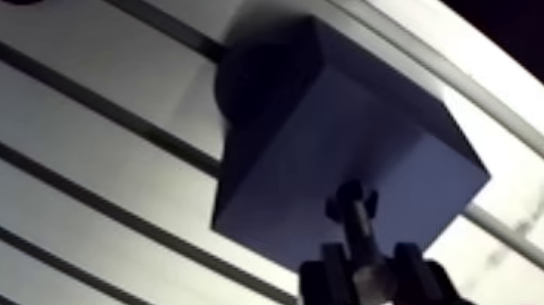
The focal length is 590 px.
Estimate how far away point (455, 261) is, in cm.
30.8
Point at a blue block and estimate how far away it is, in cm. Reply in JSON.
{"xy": [335, 122], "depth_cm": 19.1}
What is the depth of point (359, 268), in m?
0.168
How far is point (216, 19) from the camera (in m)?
0.243
